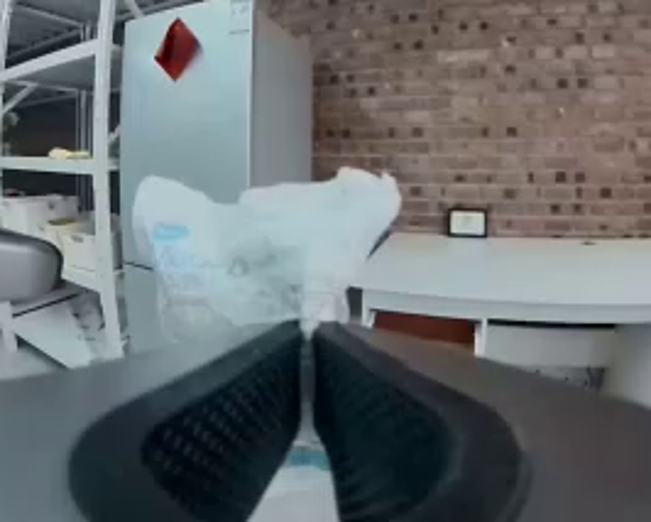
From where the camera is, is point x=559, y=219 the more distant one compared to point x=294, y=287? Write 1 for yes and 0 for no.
1
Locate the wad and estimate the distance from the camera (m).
x=250, y=234, 0.124 m
